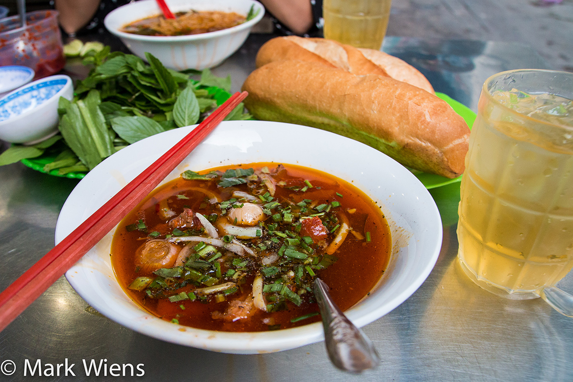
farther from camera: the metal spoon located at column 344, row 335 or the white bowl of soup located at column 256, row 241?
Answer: The white bowl of soup
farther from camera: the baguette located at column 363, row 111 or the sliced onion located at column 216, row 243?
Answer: The baguette
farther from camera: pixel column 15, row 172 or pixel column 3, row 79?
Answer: Pixel column 3, row 79
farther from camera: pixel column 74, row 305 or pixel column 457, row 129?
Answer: Pixel column 457, row 129
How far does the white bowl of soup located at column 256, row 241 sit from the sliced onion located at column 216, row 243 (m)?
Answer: 0.024 m
